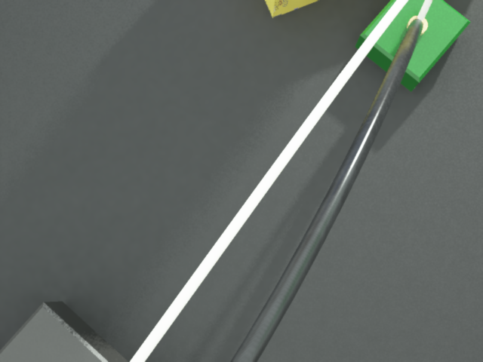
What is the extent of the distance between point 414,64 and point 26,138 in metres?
0.273

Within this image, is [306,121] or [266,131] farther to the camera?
[266,131]

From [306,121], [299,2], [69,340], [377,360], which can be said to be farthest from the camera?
[299,2]

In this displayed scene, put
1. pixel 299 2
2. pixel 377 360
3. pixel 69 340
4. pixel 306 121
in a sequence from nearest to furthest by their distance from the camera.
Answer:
1. pixel 306 121
2. pixel 69 340
3. pixel 377 360
4. pixel 299 2

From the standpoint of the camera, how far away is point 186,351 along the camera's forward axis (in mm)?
445

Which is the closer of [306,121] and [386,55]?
[306,121]

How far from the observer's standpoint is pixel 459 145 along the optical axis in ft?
1.535

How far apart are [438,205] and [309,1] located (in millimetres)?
171

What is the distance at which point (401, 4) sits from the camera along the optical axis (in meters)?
0.349

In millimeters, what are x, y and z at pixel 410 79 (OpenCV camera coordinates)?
(116, -69, 456)

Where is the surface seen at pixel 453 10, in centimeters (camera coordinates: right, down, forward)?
(14.5, -11.6, 45.7)

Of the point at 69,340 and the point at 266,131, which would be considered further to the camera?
the point at 266,131

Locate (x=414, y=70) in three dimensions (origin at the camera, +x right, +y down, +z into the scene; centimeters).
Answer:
(11.7, -7.4, 45.0)

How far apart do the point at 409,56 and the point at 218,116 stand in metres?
0.149

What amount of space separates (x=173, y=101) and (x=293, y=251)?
13.5cm

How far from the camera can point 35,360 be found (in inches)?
15.71

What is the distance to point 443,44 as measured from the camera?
45.3 centimetres

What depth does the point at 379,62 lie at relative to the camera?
471mm

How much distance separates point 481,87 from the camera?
1.558ft

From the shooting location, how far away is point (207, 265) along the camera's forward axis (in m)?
0.274

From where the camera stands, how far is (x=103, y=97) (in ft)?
1.556

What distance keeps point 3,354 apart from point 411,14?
0.343 m

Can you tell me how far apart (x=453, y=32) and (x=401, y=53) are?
0.104 m
